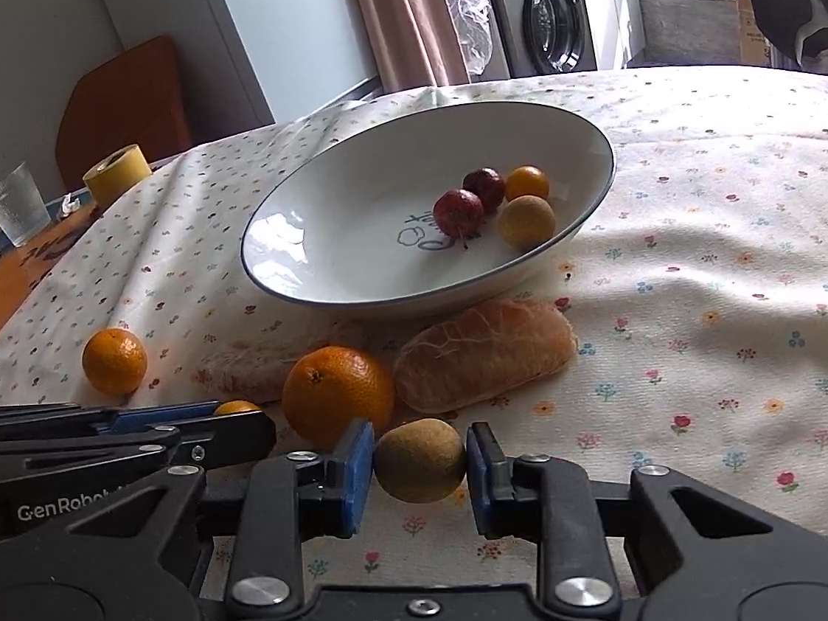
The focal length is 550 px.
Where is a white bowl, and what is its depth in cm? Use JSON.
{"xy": [348, 238], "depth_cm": 32.8}
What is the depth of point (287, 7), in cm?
100.9
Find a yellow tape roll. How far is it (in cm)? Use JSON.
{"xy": [122, 168], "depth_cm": 55.5}
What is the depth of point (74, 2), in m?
1.058
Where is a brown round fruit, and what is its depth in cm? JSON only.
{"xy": [528, 218], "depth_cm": 26.1}
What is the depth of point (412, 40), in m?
1.196
